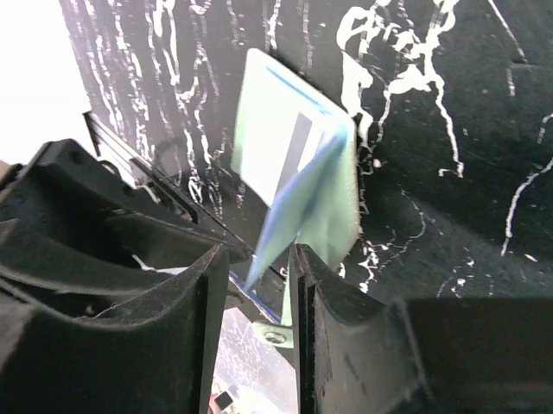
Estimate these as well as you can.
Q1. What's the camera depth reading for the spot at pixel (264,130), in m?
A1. ~0.224 metres

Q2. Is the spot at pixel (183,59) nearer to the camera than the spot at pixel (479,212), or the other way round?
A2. the spot at pixel (479,212)

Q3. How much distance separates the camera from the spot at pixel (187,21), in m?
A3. ~0.263 metres

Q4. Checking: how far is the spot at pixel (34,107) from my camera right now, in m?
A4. ~0.584 metres

